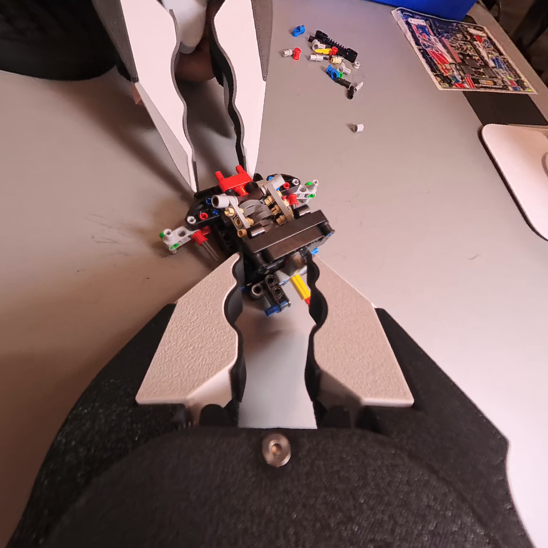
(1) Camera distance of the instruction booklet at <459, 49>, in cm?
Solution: 37.3
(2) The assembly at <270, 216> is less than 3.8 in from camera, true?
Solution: no
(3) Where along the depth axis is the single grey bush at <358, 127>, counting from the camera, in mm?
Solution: 248
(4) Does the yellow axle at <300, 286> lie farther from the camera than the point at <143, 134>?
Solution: no
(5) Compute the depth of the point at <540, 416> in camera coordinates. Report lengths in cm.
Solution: 18.1
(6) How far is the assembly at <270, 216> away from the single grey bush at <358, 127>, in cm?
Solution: 16.8
